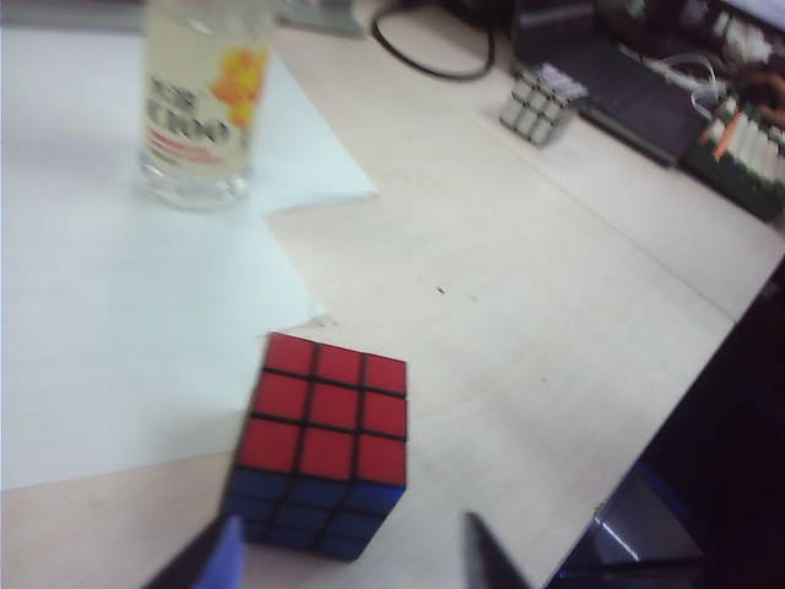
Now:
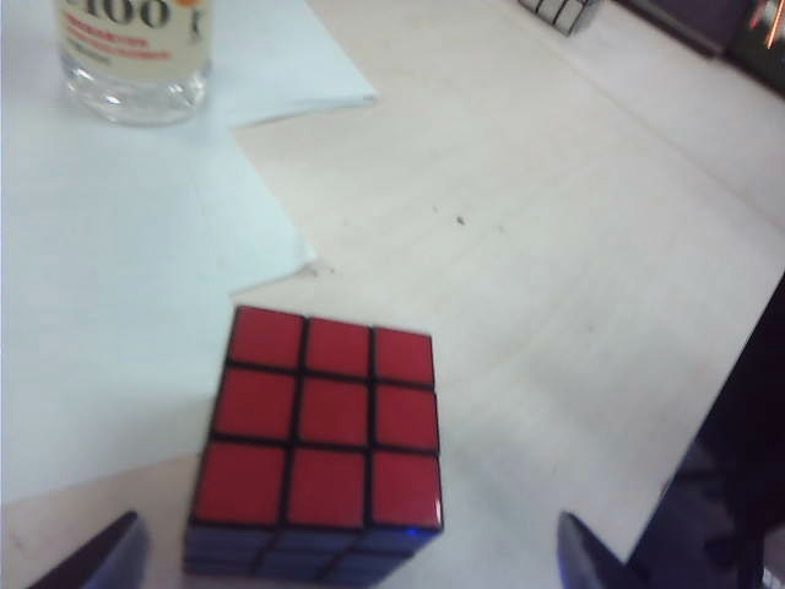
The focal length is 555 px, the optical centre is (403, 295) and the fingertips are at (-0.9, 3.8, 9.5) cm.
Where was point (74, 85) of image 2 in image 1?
[146, 178]
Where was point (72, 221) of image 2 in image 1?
[140, 278]
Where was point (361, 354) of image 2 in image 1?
[354, 370]
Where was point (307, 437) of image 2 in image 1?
[315, 420]
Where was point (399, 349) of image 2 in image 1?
[381, 368]
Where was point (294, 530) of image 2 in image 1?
[304, 478]
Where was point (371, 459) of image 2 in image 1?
[358, 439]
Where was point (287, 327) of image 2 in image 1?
[304, 348]
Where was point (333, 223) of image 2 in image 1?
[337, 288]
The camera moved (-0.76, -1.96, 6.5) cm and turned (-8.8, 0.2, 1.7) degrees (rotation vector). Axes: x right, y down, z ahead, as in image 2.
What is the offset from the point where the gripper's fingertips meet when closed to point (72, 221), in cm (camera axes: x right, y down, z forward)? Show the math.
Match in image 1: (140, 278)
Lens distortion: small
With the camera's turn undone = (140, 278) rotated by (8.8, -0.2, -1.7) degrees = (132, 200)
Shift in x = 132 - 72 = 60 px
Pixels from centre = 132 - 403 = -271 px
Depth = (focal length * move right - pixels from centre * move ahead) / shift = (555 * (-0.76) - (-271) * 6.5) / 60 = (-421.8 - (-1761.5)) / 60 = 1339.7 / 60 = 22.3 cm
Right of the camera = (x - centre x) * depth / focal length = (72 - 403) * 22.3 / 555 = -13.3 cm
Down from the camera = (y - centre y) * depth / focal length = (221 - 295) * 22.3 / 555 = -3.0 cm
Offset = (right, down, depth) - fingertips = (-13.3, -3.0, 22.3) - (-0.9, 3.8, 9.5) = (-12.4, -6.8, 12.8) cm
Would the fingertips close on that exact spot? no
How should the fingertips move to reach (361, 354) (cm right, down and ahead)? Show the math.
Match in image 1: (354, 370)
Lens distortion: small
With the camera's turn undone = (354, 370) rotated by (8.8, -0.2, -1.7) degrees = (353, 286)
Shift in y = 286 - 354 = -68 px
Pixels from centre = 286 - 295 = -9 px
Depth = (focal length * move down - pixels from centre * move ahead) / shift = (555 * (-1.96) - (-9) * 6.5) / (-68) = (-1087.8 - (-58.5)) / (-68) = -1029.3 / (-68) = 15.1 cm
Right of the camera = (x - centre x) * depth / focal length = (361 - 403) * 15.1 / 555 = -1.1 cm
Down from the camera = (y - centre y) * depth / focal length = (354 - 295) * 15.1 / 555 = 1.6 cm
Offset = (right, down, depth) - fingertips = (-1.1, 1.6, 15.1) - (-0.9, 3.8, 9.5) = (-0.2, -2.2, 5.6) cm
Would the fingertips close on that exact spot? no
